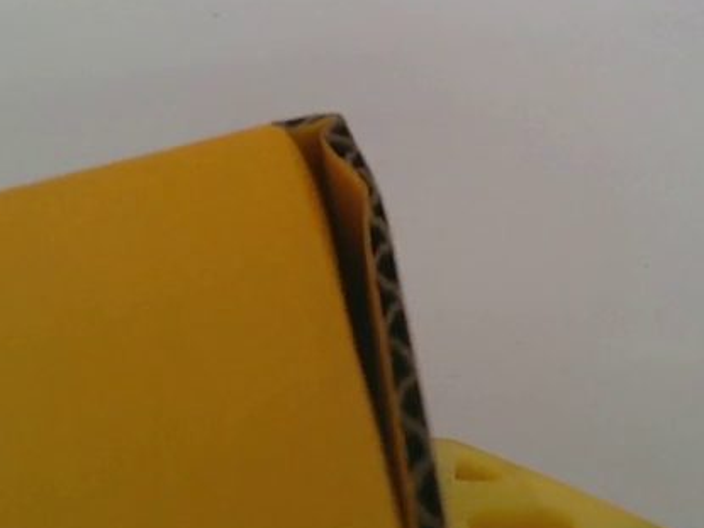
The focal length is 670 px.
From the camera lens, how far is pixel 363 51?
31.7cm

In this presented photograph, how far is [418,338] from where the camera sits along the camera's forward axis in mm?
259

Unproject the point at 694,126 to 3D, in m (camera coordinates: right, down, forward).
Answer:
(0.157, -0.063, 0.287)

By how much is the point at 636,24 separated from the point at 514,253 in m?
0.144

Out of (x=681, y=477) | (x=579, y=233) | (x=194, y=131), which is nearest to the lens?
(x=681, y=477)

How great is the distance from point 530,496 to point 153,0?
33.4 cm

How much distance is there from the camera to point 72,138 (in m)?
0.309

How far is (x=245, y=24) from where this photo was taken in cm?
32.9

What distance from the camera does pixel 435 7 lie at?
1.069 feet

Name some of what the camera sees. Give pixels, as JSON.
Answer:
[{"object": "paper box", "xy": [102, 415]}]

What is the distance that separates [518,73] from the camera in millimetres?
306

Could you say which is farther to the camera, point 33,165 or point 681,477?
point 33,165

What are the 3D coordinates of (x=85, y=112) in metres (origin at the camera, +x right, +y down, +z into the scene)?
(-0.123, -0.070, 0.314)

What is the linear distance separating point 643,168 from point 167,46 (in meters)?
0.233

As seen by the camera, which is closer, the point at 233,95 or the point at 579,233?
the point at 579,233

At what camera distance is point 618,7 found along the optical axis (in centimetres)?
31.8

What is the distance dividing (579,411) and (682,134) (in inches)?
5.43

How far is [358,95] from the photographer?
0.307 m
